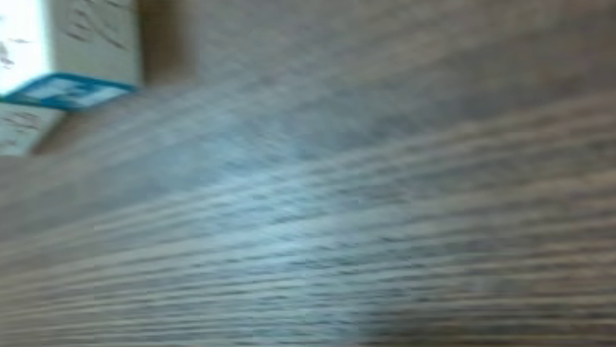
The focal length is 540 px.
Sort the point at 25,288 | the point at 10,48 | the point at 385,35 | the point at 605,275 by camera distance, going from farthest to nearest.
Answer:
the point at 25,288 → the point at 10,48 → the point at 385,35 → the point at 605,275

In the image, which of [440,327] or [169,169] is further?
[169,169]

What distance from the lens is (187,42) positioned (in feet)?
0.463

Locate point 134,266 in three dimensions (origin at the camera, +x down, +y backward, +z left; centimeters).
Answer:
(2.7, -15.2, 5.1)

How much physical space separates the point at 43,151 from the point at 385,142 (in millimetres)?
125

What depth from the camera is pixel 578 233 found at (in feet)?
0.307

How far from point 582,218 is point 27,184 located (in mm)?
171

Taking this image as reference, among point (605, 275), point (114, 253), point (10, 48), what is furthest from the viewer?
point (114, 253)

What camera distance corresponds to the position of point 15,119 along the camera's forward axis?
157 millimetres

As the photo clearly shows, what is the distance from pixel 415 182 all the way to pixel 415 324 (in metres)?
0.028

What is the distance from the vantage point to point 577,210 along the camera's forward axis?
0.094 metres

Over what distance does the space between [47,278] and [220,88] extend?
0.099m

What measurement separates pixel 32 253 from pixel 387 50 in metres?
0.145

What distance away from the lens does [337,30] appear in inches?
4.63

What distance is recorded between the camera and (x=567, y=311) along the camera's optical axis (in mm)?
94

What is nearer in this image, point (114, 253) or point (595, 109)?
point (595, 109)

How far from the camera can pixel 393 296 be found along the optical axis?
0.361 ft

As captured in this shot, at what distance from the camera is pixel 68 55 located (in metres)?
0.129

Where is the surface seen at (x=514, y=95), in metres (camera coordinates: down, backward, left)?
(-0.013, -0.099, -0.036)

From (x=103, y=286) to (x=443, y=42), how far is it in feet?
0.393

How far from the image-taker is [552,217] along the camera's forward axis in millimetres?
96

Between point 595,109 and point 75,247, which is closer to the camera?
point 595,109

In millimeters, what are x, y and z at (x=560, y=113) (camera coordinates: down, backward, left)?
(-10, -96, -42)
